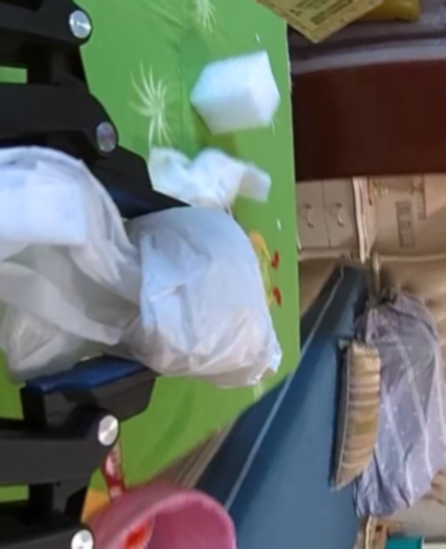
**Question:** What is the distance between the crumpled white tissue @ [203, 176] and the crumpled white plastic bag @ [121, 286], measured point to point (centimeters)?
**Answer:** 24.5 centimeters

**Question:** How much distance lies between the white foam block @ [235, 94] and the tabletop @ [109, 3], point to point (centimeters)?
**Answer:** 13.9 centimeters

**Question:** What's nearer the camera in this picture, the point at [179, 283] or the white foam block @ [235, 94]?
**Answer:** the point at [179, 283]

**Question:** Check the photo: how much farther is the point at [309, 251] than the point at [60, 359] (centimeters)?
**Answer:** 177.2 centimeters

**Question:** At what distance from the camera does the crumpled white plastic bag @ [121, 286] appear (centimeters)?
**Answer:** 8.3 centimeters

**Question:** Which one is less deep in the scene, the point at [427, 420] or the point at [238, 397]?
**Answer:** the point at [238, 397]

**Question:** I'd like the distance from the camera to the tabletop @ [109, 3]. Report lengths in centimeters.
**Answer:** 23.8 centimeters

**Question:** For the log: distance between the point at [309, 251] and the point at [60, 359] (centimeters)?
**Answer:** 183.6 centimeters

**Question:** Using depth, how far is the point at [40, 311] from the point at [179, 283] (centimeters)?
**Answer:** 3.2 centimeters

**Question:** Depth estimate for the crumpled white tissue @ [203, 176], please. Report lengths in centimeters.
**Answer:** 31.4 centimeters

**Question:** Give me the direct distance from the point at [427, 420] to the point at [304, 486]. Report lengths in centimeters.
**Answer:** 101.6 centimeters

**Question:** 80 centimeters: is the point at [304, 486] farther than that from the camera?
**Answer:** yep

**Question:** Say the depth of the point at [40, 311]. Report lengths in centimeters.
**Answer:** 7.7 centimeters

